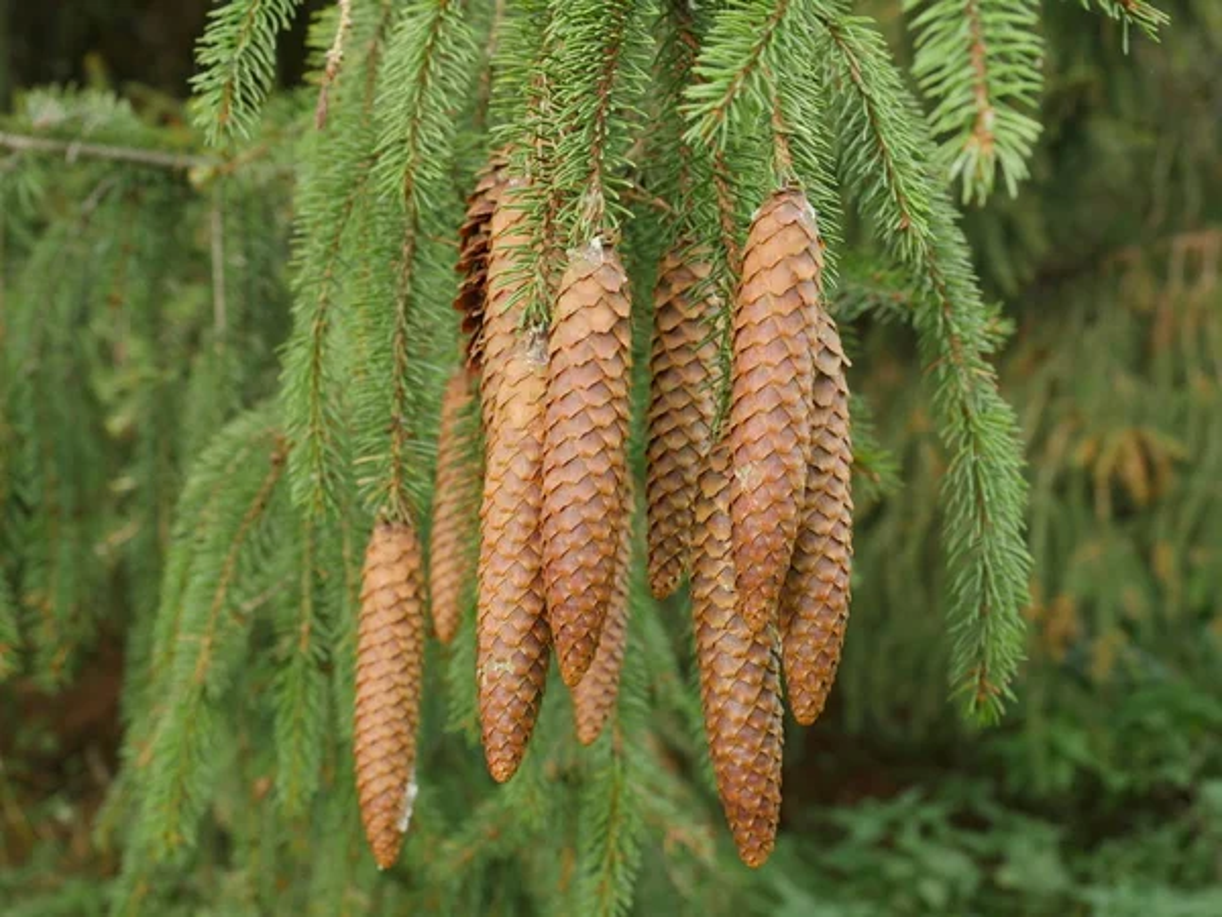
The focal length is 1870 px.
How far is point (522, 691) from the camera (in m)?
0.545
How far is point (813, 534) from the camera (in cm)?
54.6
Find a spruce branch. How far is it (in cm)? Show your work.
Location: (943, 351)
Endpoints: (864, 21), (998, 712)
Apparent size = √((998 − 864)² + (712 − 21)²) = 704 px
Actual size ≈ 25.1 cm
Distance = focal length × actual size / apparent size = 1870 × 25.1 / 704 = 66.7 cm
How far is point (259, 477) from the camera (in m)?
0.852
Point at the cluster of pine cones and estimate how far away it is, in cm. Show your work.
Location: (581, 508)
Endpoints: (385, 862), (783, 190)
Apparent size = √((783 − 385)² + (862 − 190)²) = 781 px
Actual size ≈ 23.0 cm
Distance = focal length × actual size / apparent size = 1870 × 23.0 / 781 = 55.1 cm
